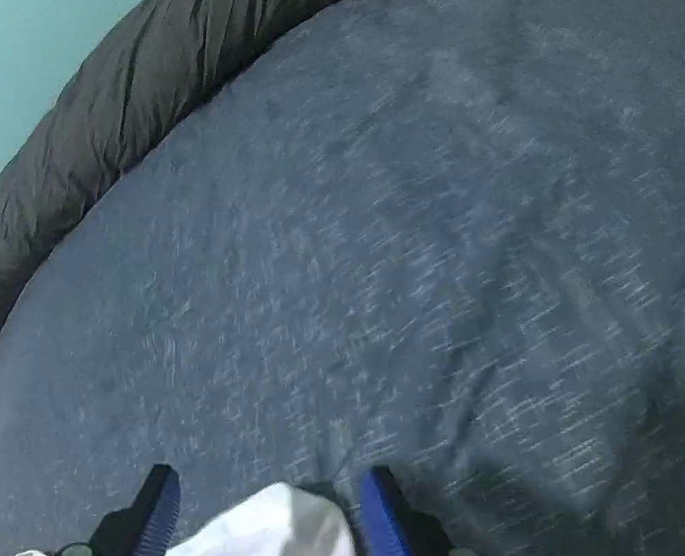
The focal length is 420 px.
Euclidean the surface at (547, 140)–the surface at (615, 258) - 3.5 in.
camera-to-surface at (322, 110) distance - 14.7 in.
distance camera to the surface at (547, 140) - 8.7 in.
depth separation the surface at (615, 258) to the surface at (52, 332) - 12.9 in.
the surface at (570, 91) depth (from camera) - 9.0 in.
lens-to-surface at (413, 414) distance - 7.1 in.
depth to the surface at (365, 49) - 15.5 in.
